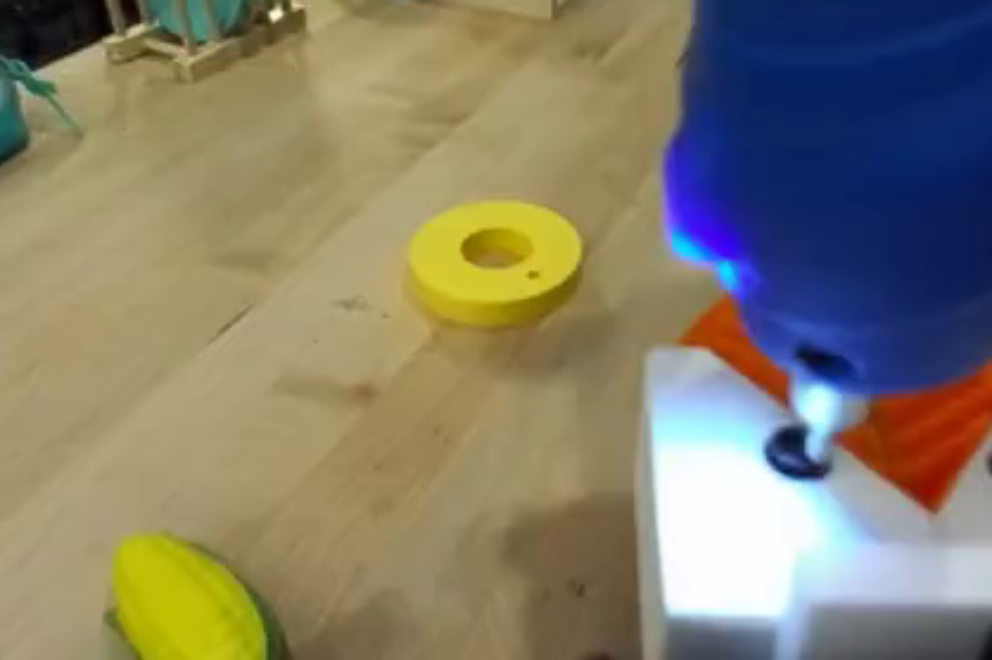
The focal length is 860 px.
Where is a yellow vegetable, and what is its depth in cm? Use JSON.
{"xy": [188, 601], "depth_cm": 27.1}
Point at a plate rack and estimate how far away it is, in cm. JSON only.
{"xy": [205, 58], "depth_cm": 63.6}
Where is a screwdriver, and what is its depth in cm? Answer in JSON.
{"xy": [926, 67], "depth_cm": 8.9}
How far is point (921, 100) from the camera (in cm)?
9.1
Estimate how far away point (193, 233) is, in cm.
48.0
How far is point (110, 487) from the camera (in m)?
0.341
